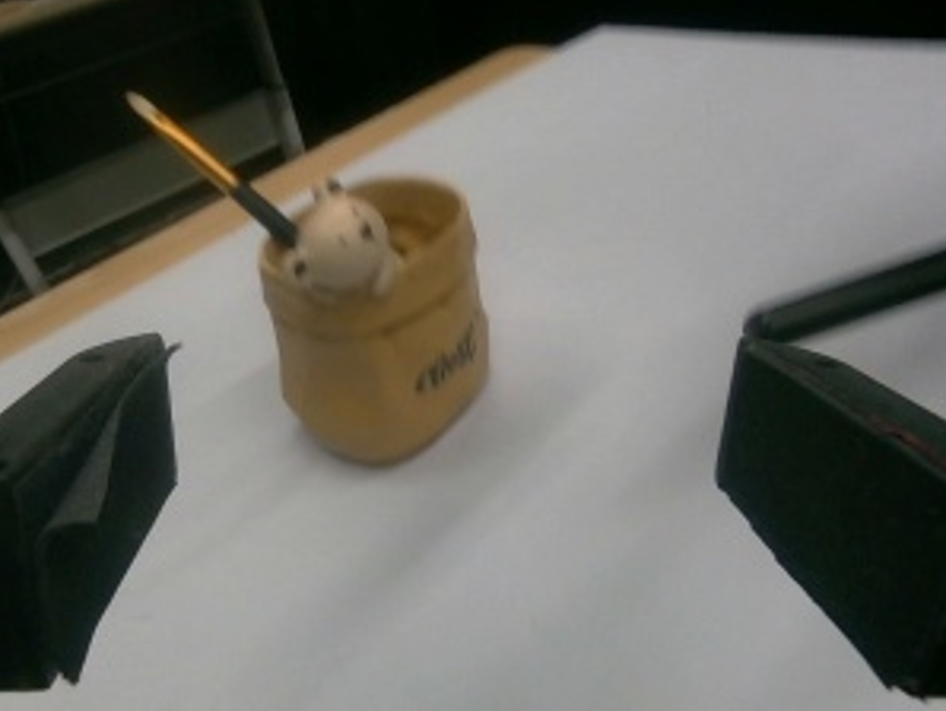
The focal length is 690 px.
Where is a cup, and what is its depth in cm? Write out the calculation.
Location: (385, 353)
Opposite edges: (278, 334), (479, 306)
Span in pixels = √((479 − 278)² + (334 − 306)²) = 203 px
Actual span ≈ 7.2 cm
Distance = focal length × actual span / span in pixels = 690 × 7.2 / 203 = 24.5 cm
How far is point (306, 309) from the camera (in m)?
0.220
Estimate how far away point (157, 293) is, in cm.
39.6
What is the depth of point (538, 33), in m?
1.344
